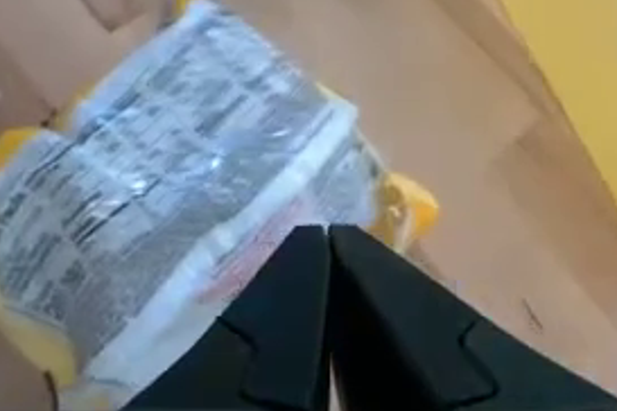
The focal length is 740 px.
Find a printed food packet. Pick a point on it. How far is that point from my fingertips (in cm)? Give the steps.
Where the fingertips would meet: pixel (345, 265), depth ~ 10.9 cm
Printed food packet: pixel (118, 215), depth ~ 19.0 cm
Ahead = object depth - fingertip depth = 19.0 - 10.9 = 8.1 cm
Right of the fingertips ~ -5.0 cm
Down from the fingertips ~ 0.1 cm
Distance = sqrt(ahead**2 + right**2 + down**2) = sqrt(8.1**2 + (-5.0)**2 + 0.1**2) = 9.5 cm
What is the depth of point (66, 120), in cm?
20.1
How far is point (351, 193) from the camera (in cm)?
20.8
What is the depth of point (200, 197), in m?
0.192
